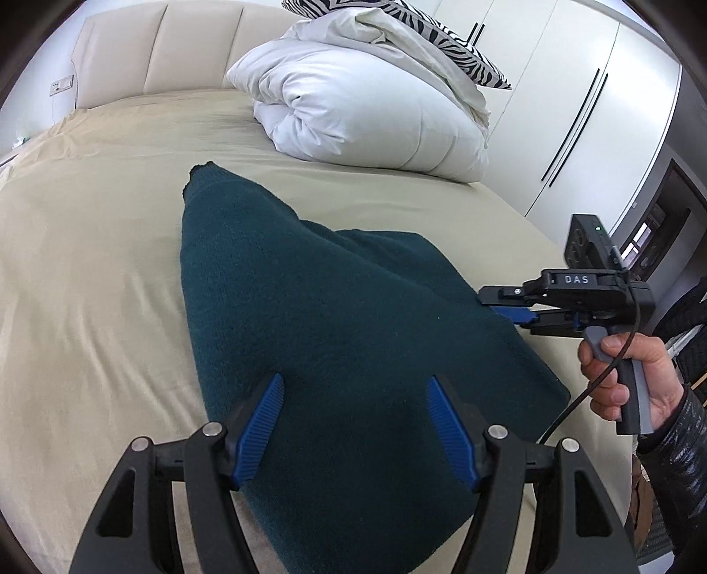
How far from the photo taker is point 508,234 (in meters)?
0.532

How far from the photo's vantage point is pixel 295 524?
0.090 metres

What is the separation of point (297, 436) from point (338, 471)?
2.6 cm

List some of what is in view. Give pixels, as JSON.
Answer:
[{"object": "thick dark-teal knitted garment", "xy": [336, 318]}, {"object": "smooth beige bed sheet", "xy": [89, 265]}]

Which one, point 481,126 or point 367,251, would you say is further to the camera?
point 481,126

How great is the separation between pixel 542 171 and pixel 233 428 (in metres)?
1.787

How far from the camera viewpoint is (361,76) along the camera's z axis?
1.061 feet

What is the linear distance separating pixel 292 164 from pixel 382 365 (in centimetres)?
35.6

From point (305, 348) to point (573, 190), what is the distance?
1.696m

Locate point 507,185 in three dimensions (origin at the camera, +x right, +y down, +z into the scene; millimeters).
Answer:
(960, -748, 1377)

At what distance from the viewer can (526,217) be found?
4.398 ft

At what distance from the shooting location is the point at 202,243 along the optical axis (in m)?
0.158

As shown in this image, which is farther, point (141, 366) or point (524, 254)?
point (524, 254)

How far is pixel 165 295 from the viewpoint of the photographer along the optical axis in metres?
0.155

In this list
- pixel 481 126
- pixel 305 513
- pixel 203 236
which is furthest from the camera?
pixel 481 126

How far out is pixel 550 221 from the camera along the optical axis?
1227mm

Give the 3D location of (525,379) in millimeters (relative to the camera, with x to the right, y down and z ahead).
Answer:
(147, 63, 193)

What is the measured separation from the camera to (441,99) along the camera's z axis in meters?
0.423
